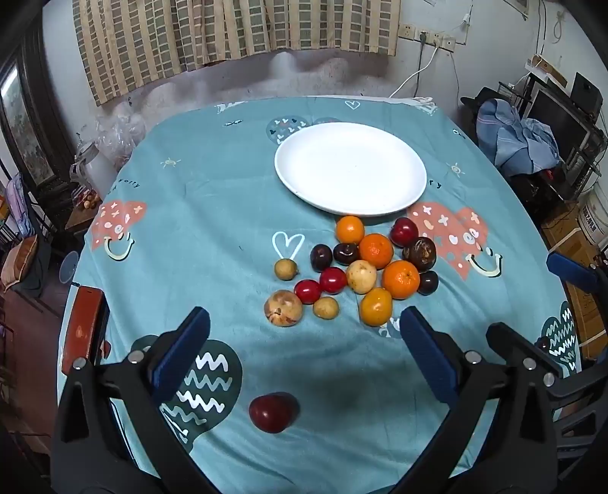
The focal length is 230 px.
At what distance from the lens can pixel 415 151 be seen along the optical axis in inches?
16.45

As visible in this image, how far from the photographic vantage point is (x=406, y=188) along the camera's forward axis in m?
0.354

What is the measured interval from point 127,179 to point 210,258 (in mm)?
332

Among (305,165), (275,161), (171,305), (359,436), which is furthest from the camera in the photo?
(305,165)

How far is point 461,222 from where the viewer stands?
31.6 centimetres

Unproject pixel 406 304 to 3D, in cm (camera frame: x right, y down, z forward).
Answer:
(12.4, 7.6, 25.6)

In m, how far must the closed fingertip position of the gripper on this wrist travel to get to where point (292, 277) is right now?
0.145

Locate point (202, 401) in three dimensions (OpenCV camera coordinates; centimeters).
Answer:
(-11.0, 17.4, 19.3)

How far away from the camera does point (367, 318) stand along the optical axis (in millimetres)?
231

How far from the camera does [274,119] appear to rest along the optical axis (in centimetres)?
48.4

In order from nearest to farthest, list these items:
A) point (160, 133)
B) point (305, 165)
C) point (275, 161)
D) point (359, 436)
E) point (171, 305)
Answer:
point (359, 436), point (171, 305), point (275, 161), point (305, 165), point (160, 133)

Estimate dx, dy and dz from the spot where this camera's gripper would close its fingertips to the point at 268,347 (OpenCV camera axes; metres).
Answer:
(-0.038, 0.081, 0.104)

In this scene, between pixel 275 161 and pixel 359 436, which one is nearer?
pixel 359 436

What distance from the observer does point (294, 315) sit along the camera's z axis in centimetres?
23.4

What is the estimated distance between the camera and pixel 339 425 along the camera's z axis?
0.589 feet

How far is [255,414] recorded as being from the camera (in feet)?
0.543

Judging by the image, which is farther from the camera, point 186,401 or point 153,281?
point 153,281

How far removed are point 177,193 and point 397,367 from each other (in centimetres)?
42.4

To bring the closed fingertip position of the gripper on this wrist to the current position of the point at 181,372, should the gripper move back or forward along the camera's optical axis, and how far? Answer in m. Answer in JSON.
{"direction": "back", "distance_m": 0.057}

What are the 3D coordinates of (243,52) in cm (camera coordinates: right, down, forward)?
(-23.0, -71.4, 64.6)

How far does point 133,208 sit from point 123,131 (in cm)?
91.3

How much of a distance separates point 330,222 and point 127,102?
127.2 cm

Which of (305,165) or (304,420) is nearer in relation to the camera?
(304,420)

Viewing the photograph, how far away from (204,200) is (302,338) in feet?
0.865

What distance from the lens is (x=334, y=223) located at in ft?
1.069

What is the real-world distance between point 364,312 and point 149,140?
2.128 ft

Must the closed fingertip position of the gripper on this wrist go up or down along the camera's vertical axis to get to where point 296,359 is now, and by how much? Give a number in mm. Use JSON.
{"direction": "down", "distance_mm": 90}
